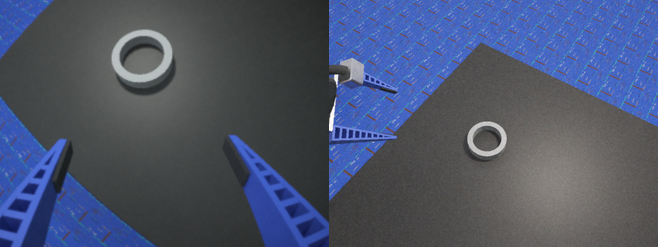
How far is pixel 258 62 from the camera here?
36.0cm

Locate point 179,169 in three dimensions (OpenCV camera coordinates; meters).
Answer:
(0.024, 0.068, 0.326)

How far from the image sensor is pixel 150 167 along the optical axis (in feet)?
1.080

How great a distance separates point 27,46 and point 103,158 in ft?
1.018

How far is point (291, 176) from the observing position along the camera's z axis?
31.2cm

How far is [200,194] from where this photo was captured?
31.6cm

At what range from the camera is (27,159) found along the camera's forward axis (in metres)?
1.162

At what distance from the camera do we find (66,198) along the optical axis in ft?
3.612

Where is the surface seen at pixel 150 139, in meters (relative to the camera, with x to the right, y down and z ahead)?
(-0.022, 0.024, 0.340)

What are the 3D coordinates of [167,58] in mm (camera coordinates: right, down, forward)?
(6, -104, 345)

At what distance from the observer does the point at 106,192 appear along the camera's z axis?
0.322 meters

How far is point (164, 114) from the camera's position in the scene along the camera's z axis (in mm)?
348

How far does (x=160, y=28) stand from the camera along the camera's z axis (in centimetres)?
38.8
